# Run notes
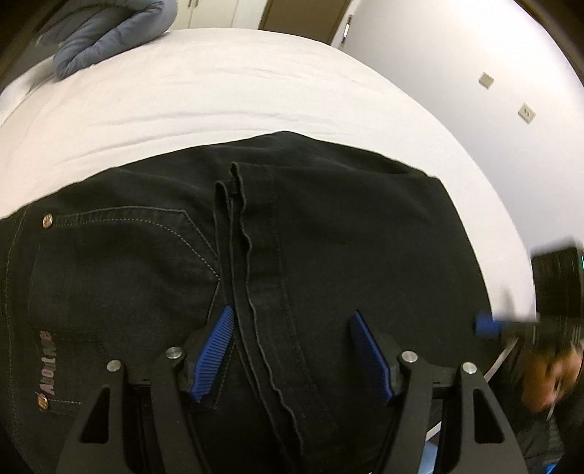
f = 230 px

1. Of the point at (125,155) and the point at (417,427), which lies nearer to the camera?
It looks like the point at (417,427) is nearer.
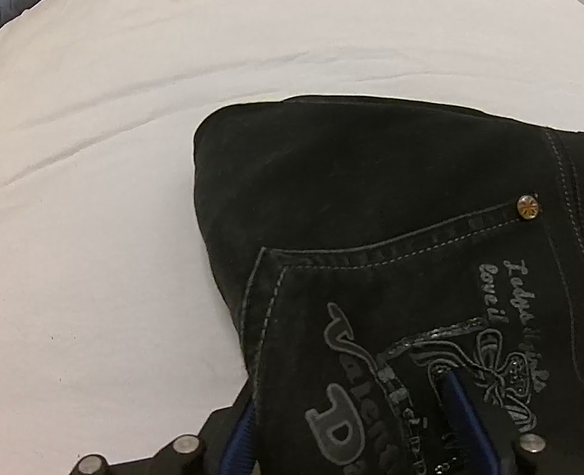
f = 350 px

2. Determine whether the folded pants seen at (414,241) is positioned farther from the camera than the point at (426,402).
yes
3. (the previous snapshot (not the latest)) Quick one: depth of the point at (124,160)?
18.4 cm.
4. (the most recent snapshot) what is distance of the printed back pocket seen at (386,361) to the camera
Roughly 11.0 cm from the viewpoint.
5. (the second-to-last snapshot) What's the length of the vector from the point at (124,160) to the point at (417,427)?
Close to 29.8 cm.
